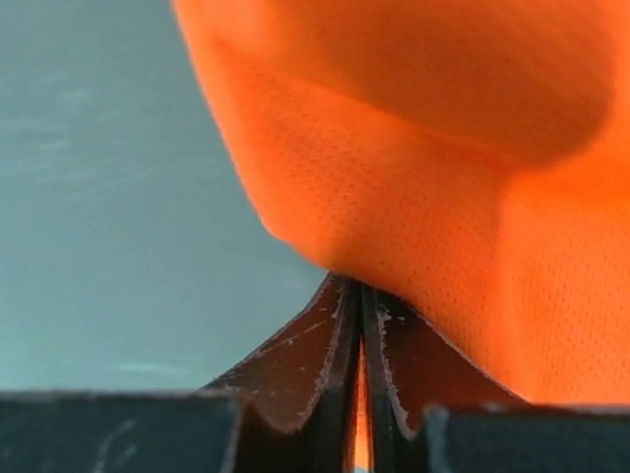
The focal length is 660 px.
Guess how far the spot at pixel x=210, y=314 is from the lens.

approximately 16.6 centimetres

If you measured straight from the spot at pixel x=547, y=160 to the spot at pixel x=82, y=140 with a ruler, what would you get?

approximately 9.5 centimetres

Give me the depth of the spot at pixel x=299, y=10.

approximately 11.4 centimetres

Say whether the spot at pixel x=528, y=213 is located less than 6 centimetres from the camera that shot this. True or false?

false

